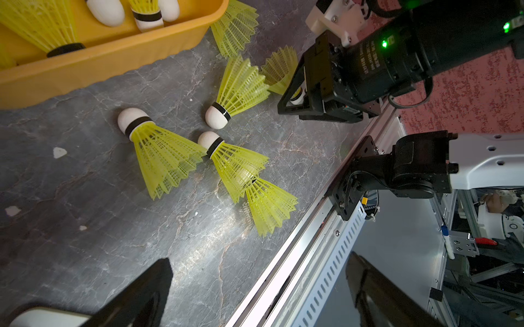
Horizontal alignment with the orange-yellow plastic storage box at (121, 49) requires moving which way, left or right? Reply in plain English.
It's left for the orange-yellow plastic storage box.
Distance of the orange-yellow plastic storage box from the lens? (in millimeters) No need to be exact. Reply in plain English.
Depth: 132 mm.
How far is the neon yellow-green plastic shuttlecock at (233, 29) displaced vertically from the end effector's aim, in the end effector frame? (in millimeters) No need to be exact. Reply in plain English.
123 mm up in the wrist view.
how far left or right do the fingers have to go to be in line with the neon yellow-green plastic shuttlecock at (233, 29)
(in millimeters) No need to be exact. Reply in plain English.
32 mm left to line up with the neon yellow-green plastic shuttlecock at (233, 29).
fingertips to the neon yellow-green plastic shuttlecock at (233, 29), forward component along the tool axis only? (in millimeters) No need to be exact. Reply in plain English.
Roughly 212 mm.
